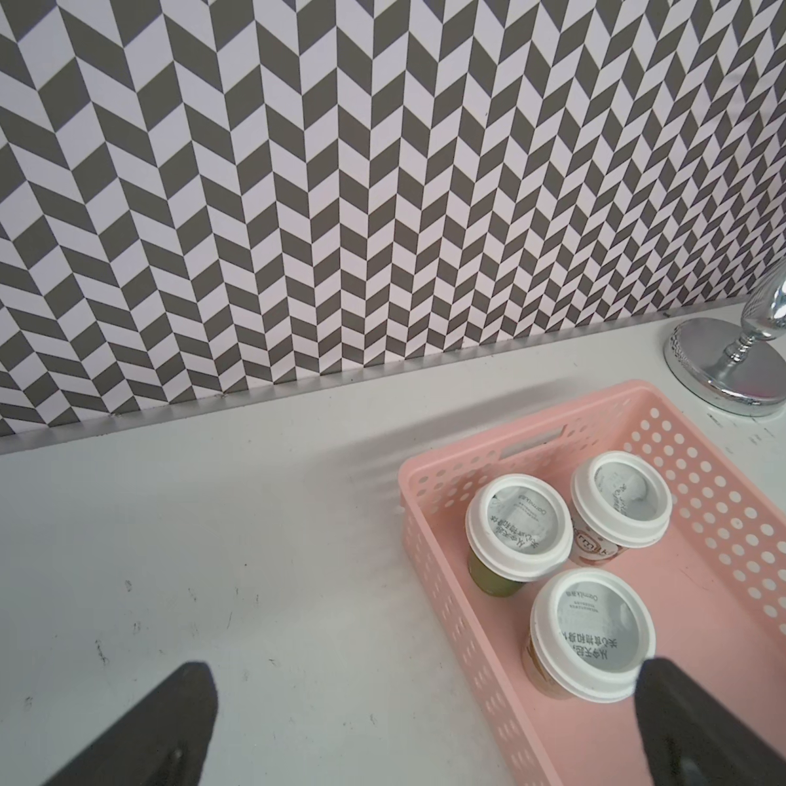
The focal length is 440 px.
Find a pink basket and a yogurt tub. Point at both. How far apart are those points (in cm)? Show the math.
Pink basket: pixel (766, 623), depth ~ 34.7 cm
Yogurt tub: pixel (521, 536), depth ~ 30.2 cm
Offset across the image ~ 21.9 cm
Depth offset = 34.7 - 30.2 = 4.5 cm
Total distance = sqrt(offset across the image**2 + depth offset**2) = sqrt(21.9**2 + 4.5**2) = 22.4 cm
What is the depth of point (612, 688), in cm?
24.3
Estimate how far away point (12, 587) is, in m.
0.31
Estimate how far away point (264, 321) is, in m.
0.42
